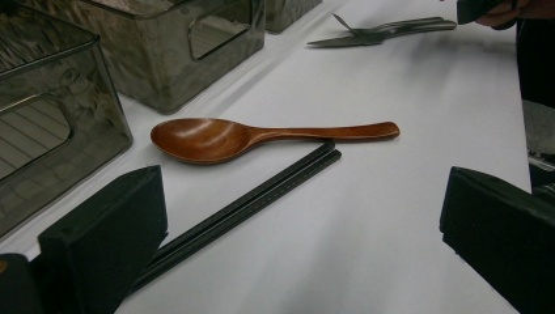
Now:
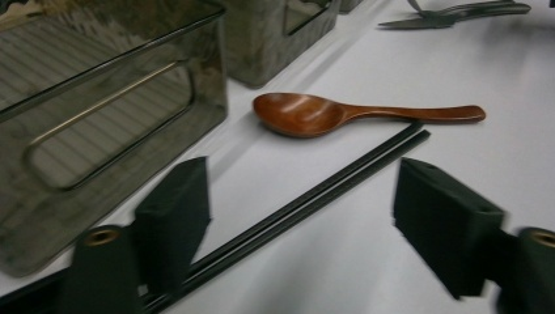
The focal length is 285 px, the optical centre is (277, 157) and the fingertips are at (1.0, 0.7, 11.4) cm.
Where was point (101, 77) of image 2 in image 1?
out of view
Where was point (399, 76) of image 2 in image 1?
[321, 95]
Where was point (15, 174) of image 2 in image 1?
out of view
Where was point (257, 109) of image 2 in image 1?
[156, 137]
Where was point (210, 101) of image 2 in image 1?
[109, 130]
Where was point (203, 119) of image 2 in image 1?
[102, 149]
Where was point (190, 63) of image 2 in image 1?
[59, 95]
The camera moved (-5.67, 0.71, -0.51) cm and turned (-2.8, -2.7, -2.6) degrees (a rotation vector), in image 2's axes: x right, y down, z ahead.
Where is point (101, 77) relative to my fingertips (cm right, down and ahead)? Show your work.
Same point in image 1: out of view, so can't triangulate
Depth ≈ 11.5 cm
Right of the camera = (x - centre x) × depth / focal length = (101 - 277) × 11.5 / 285 = -7.1 cm
Down from the camera = (y - centre y) × depth / focal length = (77 - 157) × 11.5 / 285 = -3.2 cm
Offset = (right, down, depth) - fingertips = (-7.1, -3.2, 11.5) - (1.0, 0.7, 11.4) = (-8.1, -3.9, 0.1) cm
Between the fingers? no
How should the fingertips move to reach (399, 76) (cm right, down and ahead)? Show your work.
Same point in image 1: (321, 95)
Lens distortion: small
With the camera's turn undone = (321, 95) rotated by (2.8, 2.7, 2.6) degrees = (339, 82)
Disparity in x = 339 - 399 = -60 px
Pixels from centre = 339 - 277 = 62 px
Depth = (focal length × move right - pixels from centre × move ahead) / disparity = (285 × (-5.67) - 62 × (-0.51)) / (-60) = (-1615.95 - (-31.62)) / (-60) = -1584.33 / (-60) = 26.4 cm
Right of the camera = (x - centre x) × depth / focal length = (399 - 277) × 26.4 / 285 = 11.3 cm
Down from the camera = (y - centre y) × depth / focal length = (76 - 157) × 26.4 / 285 = -7.5 cm
Offset = (right, down, depth) - fingertips = (11.3, -7.5, 26.4) - (1.0, 0.7, 11.4) = (10.3, -8.2, 15.0) cm
Between the fingers? no
